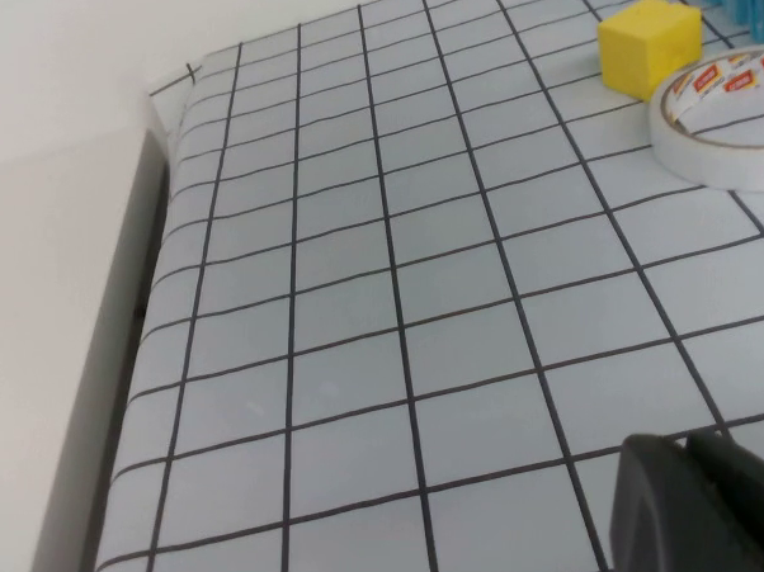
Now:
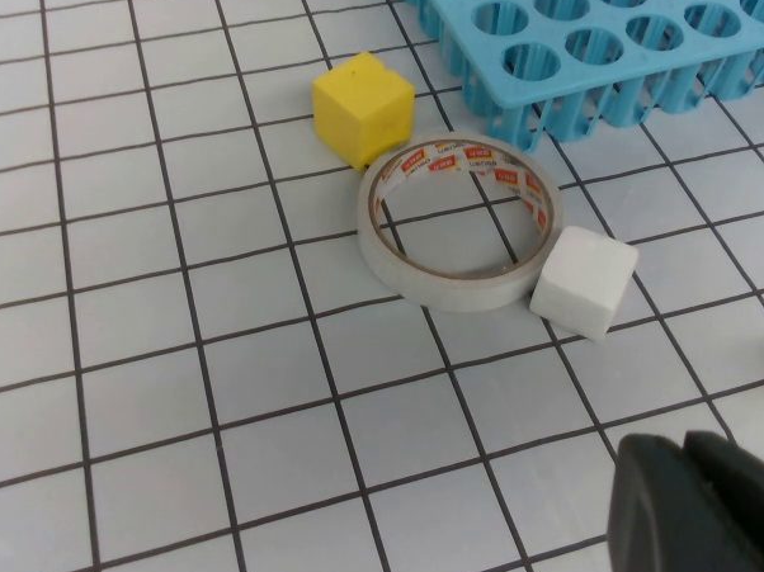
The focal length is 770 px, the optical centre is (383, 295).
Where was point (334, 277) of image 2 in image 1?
[629, 180]
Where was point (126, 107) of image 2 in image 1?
[431, 97]
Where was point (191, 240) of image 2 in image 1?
[488, 173]
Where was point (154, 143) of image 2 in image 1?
[455, 115]
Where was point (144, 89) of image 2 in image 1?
[446, 84]
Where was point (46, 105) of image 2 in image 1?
[368, 106]
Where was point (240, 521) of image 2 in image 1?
[545, 362]
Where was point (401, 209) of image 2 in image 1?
[697, 124]
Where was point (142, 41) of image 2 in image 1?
[444, 55]
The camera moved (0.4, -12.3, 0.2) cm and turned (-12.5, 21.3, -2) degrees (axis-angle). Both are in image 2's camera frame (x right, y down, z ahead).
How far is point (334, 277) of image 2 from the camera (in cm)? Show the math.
Same point in image 1: (629, 180)
Lens distortion: small
With the camera's turn undone = (629, 180) rotated by (12.5, -21.3, 2) degrees = (346, 12)
Parallax in y = 12 - 277 = -265 px
Pixels from centre = 12 - 295 = -283 px
Depth = (focal length · move down - pixels from centre · move ahead) / parallax = (770 · (-12.3) - (-283) · 0.2) / (-265) = (-9471 - (-56.6)) / (-265) = -9414.4 / (-265) = 35.5 cm
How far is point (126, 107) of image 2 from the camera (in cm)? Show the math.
Same point in image 1: (431, 97)
Lens distortion: small
With the camera's turn undone = (431, 97) rotated by (12.5, -21.3, 2) degrees = (138, -116)
Parallax in y = -116 - 107 = -223 px
Pixels from centre = -116 - 295 = -411 px
Depth = (focal length · move down - pixels from centre · move ahead) / parallax = (770 · (-12.3) - (-411) · 0.2) / (-223) = (-9471 - (-82.2)) / (-223) = -9388.8 / (-223) = 42.1 cm
